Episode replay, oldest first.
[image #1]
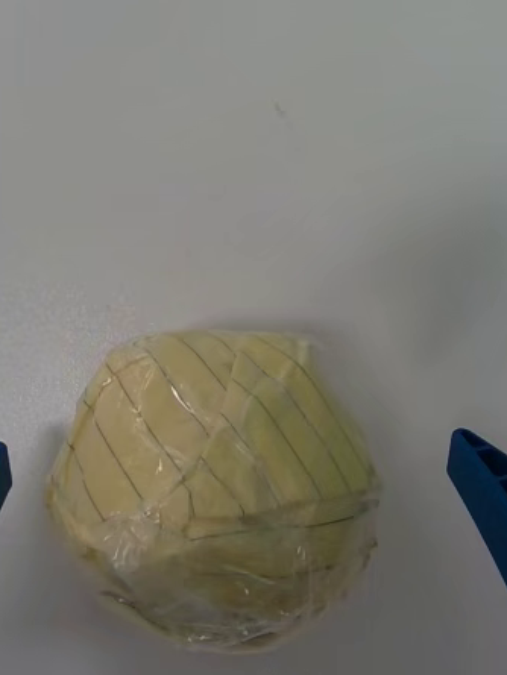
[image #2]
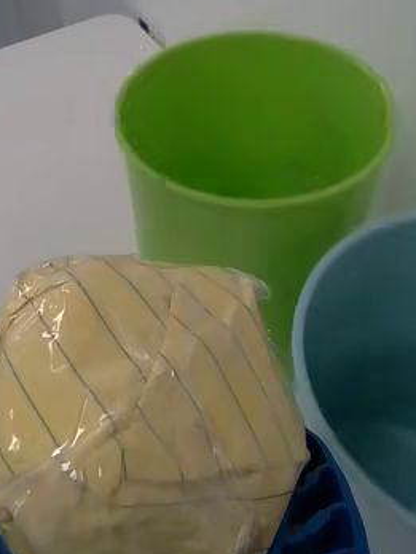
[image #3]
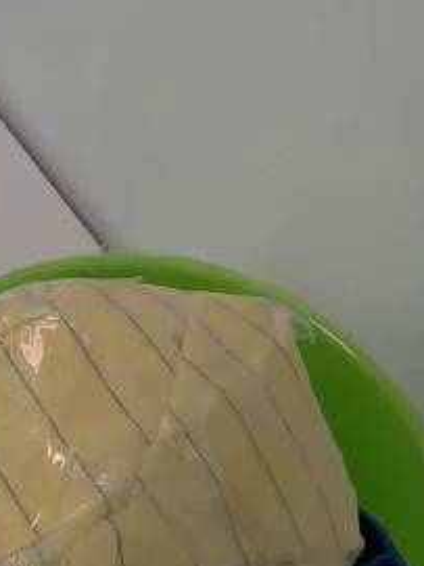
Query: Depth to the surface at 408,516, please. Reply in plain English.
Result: Looks like 0.231 metres.
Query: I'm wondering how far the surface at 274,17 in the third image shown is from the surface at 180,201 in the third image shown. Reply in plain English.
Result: My estimate is 0.136 metres.
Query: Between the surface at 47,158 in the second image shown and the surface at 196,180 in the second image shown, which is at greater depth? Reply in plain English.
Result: The surface at 47,158 in the second image shown is further.
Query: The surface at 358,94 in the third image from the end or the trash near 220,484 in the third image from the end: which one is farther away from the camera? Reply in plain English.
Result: The surface at 358,94 in the third image from the end is further.
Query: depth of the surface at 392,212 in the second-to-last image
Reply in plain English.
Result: 0.545 metres from the camera.
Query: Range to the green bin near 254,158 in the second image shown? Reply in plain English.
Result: Its depth is about 0.490 metres.
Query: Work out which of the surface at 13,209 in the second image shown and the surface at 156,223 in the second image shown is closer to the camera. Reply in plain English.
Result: Closer: the surface at 156,223 in the second image shown
